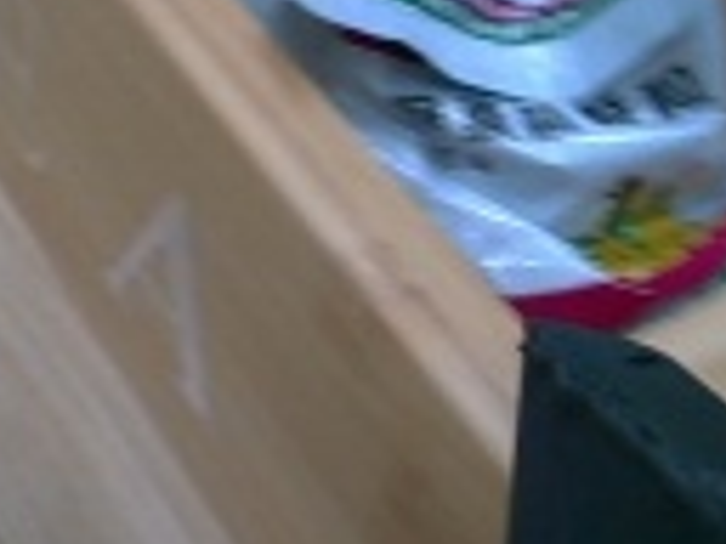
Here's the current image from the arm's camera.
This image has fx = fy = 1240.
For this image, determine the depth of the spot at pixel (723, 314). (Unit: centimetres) The depth is 13.5 centimetres.
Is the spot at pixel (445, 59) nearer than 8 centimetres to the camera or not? No.
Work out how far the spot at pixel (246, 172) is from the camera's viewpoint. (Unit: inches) Estimated at 5.5 inches.
